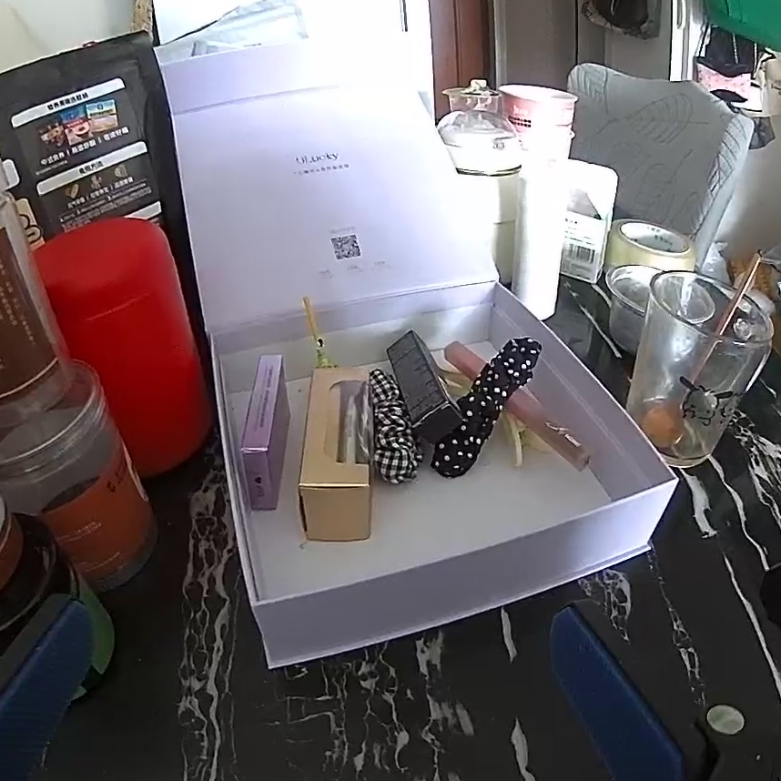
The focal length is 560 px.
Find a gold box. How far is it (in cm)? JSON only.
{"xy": [336, 497], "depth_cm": 28.3}
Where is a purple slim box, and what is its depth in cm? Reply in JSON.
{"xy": [265, 427], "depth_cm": 30.7}
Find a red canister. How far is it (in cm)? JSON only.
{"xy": [108, 275], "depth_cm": 27.4}
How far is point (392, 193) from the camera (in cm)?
40.6
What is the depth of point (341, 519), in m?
0.29
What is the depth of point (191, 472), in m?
0.36
